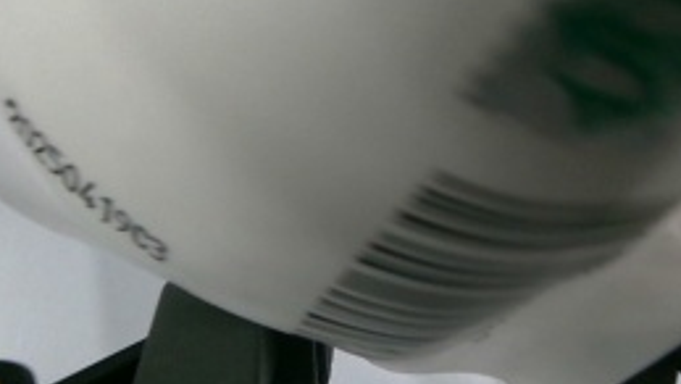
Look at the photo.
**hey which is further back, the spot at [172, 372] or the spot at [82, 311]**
the spot at [82, 311]

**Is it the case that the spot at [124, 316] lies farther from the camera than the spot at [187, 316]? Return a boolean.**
true

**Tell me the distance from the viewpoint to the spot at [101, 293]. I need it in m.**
0.173 metres

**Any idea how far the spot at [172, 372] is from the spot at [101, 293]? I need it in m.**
0.124 metres

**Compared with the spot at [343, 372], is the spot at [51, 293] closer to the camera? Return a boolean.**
false

